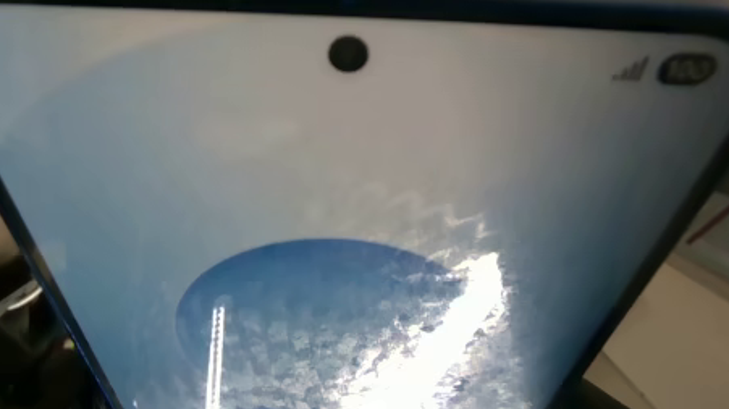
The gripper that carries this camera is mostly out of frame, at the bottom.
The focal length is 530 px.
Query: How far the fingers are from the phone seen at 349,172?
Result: Around 0.055 m, I'd say.
